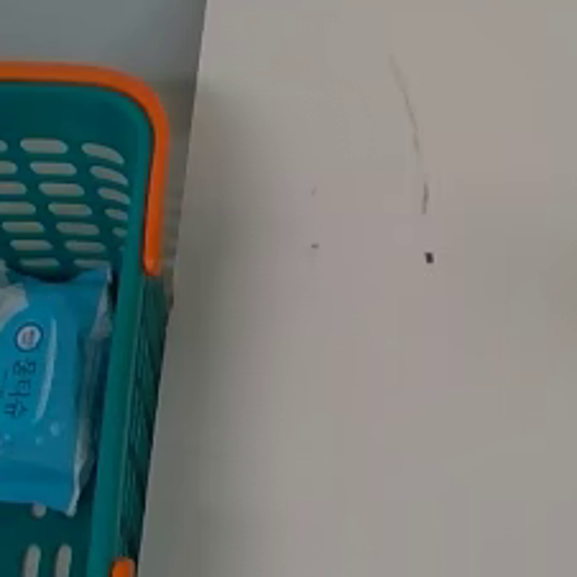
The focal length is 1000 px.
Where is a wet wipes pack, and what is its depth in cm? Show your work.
Location: (21, 353)
Opposite edges: (6, 500), (31, 279)
Apparent size = sqrt((31 - 6)^2 + (500 - 279)^2) = 222 px
Real size: about 13.2 cm
Distance = focal length * real size / apparent size = 1000 * 13.2 / 222 = 59.5 cm
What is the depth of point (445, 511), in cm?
44.4
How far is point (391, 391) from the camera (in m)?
0.47
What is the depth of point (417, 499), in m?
0.45
